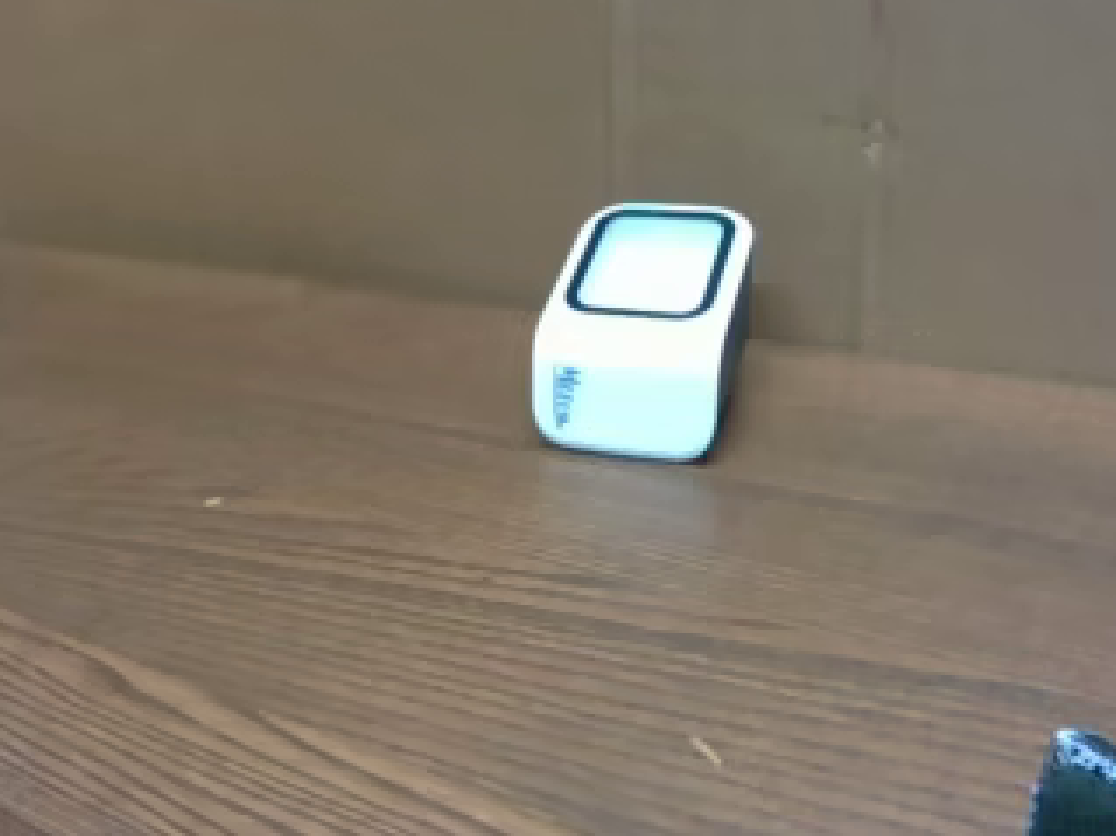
**What's the z-distance of the white barcode scanner from the camera (cm)? Digits only.**
52.5

**I need the width of the white barcode scanner. (Unit: cm) Digits only.**
9.3

